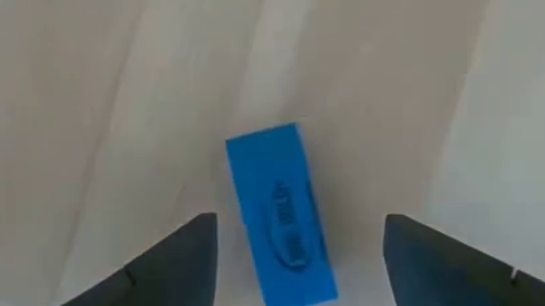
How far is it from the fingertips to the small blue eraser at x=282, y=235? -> 1.3 centimeters
